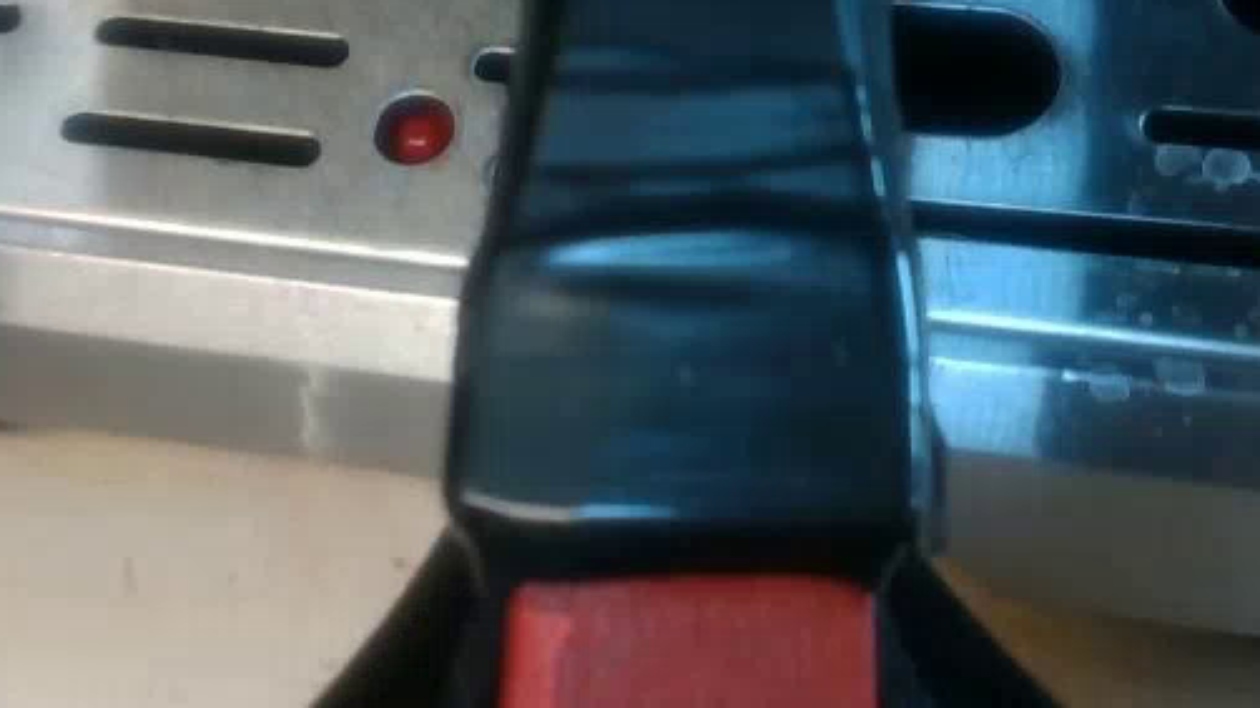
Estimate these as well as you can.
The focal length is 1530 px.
Input: Give your best guess for how wide the small red button at 415,134 is. (in centimetres)
Output: It's about 1.1 cm across.
Input: Depth reading at the handle at 694,126 (centimetres)?
Output: Looks like 10.7 cm.
Input: What is the Euclidean distance between the drip tray at 1158,252 and the handle at 694,126 (centimetres)?
Output: They're about 10.3 cm apart.
